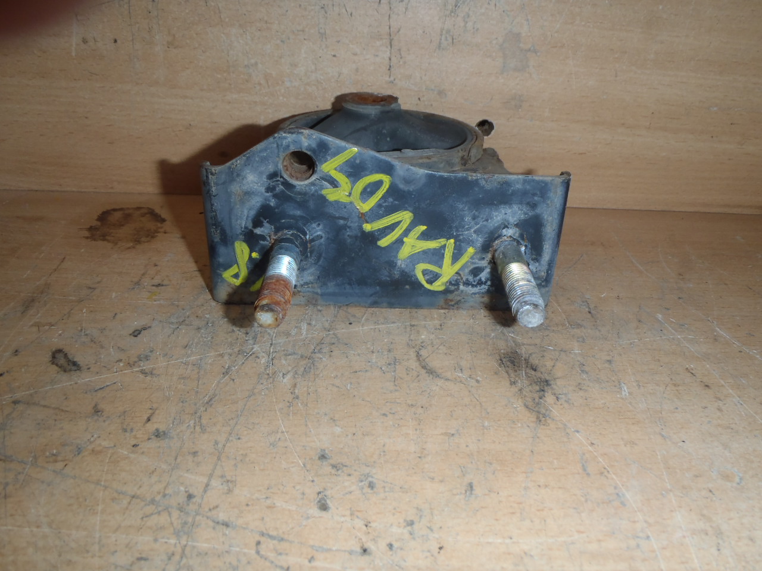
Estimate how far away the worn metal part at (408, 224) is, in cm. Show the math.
Edge pixels: (202, 200), (567, 200)
True size ≈ 16.0 cm
Size in pixels = 567 − 202 = 365 px
Focal length ≈ 620 px
Depth = focal length × true size / size in pixels = 620 × 16.0 / 365 = 27.2 cm
